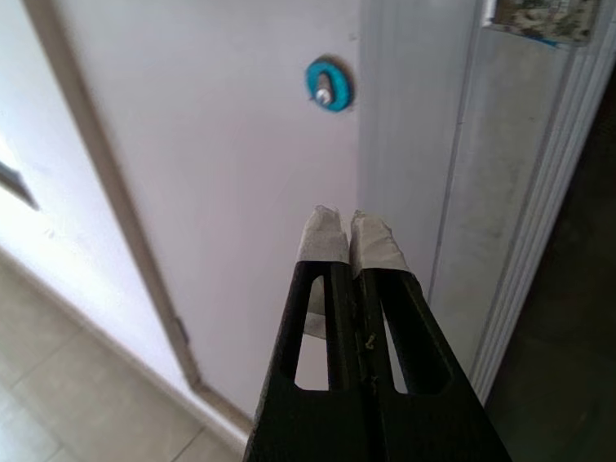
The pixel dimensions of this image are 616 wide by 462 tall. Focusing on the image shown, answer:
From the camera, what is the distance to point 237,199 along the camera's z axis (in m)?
0.672

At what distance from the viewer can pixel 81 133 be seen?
2.639 ft

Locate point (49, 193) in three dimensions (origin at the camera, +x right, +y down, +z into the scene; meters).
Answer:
(-0.508, -0.074, 1.028)

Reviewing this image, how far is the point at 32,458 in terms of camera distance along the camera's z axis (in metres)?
1.472

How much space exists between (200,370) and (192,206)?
2.019 feet

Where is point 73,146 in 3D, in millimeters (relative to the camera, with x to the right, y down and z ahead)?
(-369, -132, 829)

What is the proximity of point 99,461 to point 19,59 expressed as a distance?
3.712ft

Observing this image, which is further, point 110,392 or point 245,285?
point 110,392

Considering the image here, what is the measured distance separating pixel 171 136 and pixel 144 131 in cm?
5.8

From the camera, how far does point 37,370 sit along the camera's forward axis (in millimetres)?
1667

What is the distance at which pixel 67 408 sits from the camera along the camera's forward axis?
1.562 m

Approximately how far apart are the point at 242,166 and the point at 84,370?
131.0cm

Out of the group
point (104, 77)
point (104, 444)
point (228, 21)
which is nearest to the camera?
point (228, 21)

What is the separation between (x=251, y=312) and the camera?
844mm

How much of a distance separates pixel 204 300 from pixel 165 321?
0.220 metres

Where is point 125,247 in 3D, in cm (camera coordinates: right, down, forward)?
(-33.6, 3.2, 96.3)

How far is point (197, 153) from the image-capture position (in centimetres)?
66.7

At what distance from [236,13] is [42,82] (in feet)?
1.391

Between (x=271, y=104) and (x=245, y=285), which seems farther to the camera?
(x=245, y=285)

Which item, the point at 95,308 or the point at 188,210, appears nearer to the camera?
the point at 188,210

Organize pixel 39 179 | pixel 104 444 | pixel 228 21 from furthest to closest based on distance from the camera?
pixel 104 444 → pixel 39 179 → pixel 228 21

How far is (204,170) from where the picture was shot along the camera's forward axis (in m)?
0.684

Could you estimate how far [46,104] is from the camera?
2.618ft
